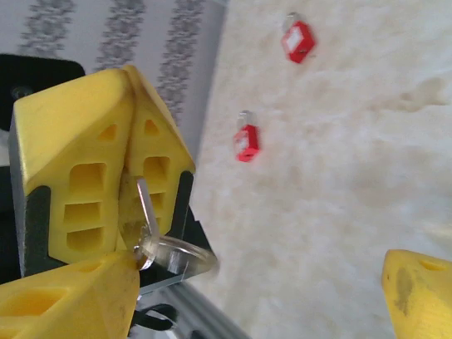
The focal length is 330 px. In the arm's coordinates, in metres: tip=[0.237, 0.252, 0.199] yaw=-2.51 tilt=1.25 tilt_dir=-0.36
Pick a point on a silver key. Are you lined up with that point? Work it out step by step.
Silver key: pixel (146, 203)
Where the gripper would land, going straight down: right of the picture
Offset right in the picture ≈ -0.020 m
Offset up in the picture ≈ 0.018 m
Picture right, in the arm's axes = (cos(yaw), sin(yaw)) = (cos(-2.51), sin(-2.51)) = (-0.807, -0.590)
Picture up, in the arm's axes = (-sin(yaw), cos(yaw)) = (0.590, -0.807)
Move = offset right * picture right + offset up * picture up = -0.020 * (-0.807, -0.590) + 0.018 * (0.590, -0.807) = (0.027, -0.003) m
Goal = tip + move = (0.237, 0.252) + (0.027, -0.003) = (0.264, 0.249) m
Distance to move = sqrt(0.027^2 + (-0.003)^2) = 0.027 m
Lined up (within 0.02 m)? 0.027 >= 0.02, so no
